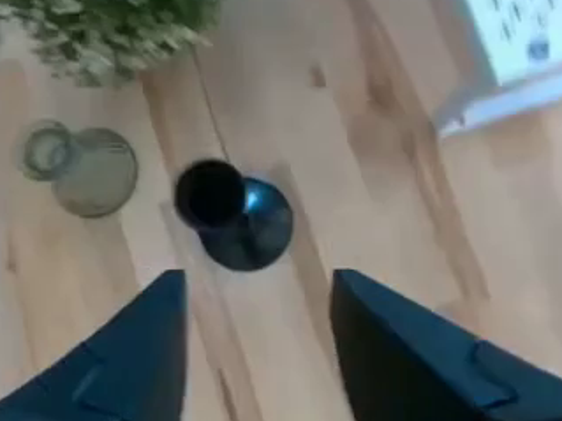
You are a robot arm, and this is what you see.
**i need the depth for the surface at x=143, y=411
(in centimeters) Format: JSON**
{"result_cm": 6.3}

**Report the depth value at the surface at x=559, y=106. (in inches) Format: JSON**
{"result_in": 16.6}

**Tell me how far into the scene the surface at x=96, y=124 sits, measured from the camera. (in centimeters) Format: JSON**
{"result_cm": 43.2}

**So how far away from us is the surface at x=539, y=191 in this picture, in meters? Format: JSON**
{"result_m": 0.416}

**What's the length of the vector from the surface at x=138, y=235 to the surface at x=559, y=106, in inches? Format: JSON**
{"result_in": 12.3}

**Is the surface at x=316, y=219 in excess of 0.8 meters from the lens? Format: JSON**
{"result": false}

